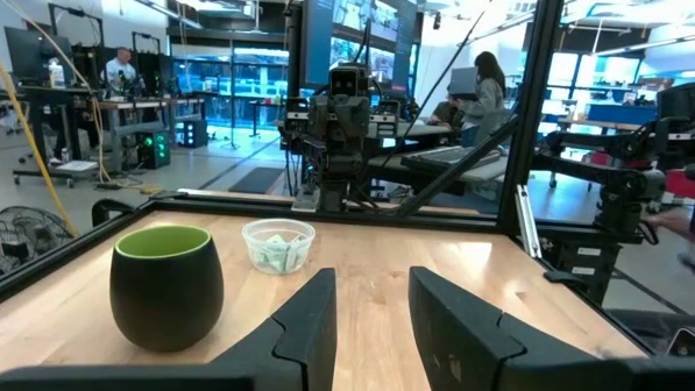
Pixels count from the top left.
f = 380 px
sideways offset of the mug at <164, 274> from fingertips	left 16 centimeters
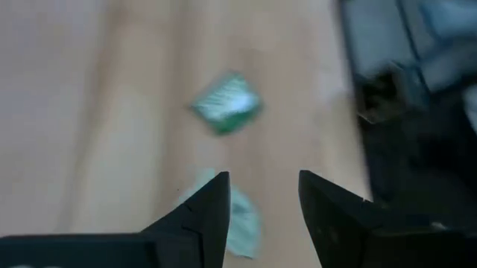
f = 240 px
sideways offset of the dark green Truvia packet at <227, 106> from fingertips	left 2 centimeters
